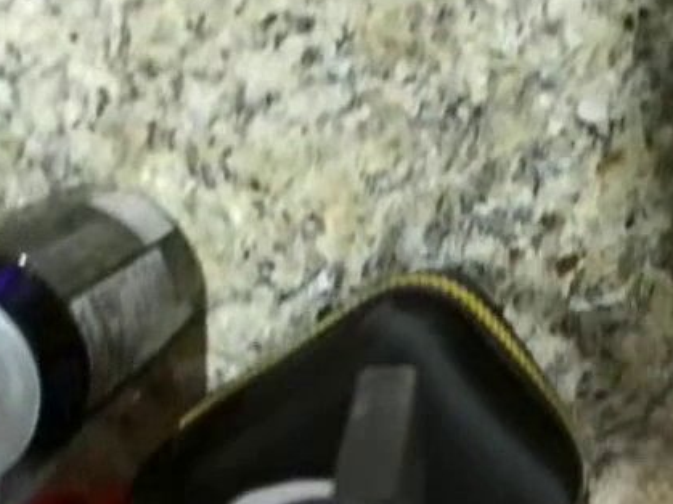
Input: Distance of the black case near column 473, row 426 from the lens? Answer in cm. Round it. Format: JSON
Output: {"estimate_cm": 38}
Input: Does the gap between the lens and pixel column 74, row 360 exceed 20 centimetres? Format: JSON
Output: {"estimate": true}
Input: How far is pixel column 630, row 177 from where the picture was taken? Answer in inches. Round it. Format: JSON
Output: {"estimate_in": 15}
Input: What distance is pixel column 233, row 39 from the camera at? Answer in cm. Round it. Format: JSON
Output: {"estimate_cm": 41}
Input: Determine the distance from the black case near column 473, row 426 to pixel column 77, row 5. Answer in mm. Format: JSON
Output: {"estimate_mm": 193}
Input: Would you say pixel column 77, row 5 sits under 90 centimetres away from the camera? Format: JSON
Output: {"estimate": true}
